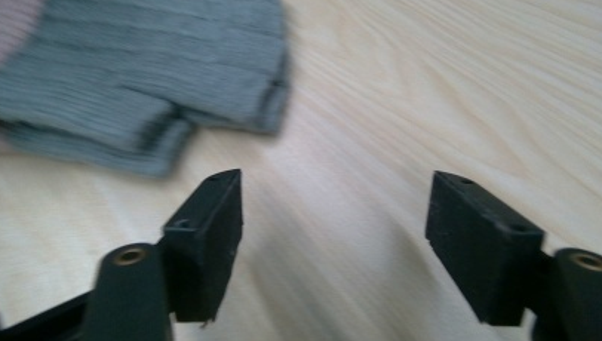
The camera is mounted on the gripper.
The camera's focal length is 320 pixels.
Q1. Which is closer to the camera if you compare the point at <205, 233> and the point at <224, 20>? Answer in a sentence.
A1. The point at <205, 233> is the nearer one.

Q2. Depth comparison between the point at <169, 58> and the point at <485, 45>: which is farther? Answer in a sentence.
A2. I think the point at <485, 45>.

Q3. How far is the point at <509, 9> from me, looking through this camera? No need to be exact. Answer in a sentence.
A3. The depth is 18 centimetres.

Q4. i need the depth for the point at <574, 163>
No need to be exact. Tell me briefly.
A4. About 13 centimetres.

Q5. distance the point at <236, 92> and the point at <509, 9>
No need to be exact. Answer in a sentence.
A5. That's roughly 16 centimetres.

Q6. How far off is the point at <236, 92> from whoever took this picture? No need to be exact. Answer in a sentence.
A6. The depth is 13 centimetres.

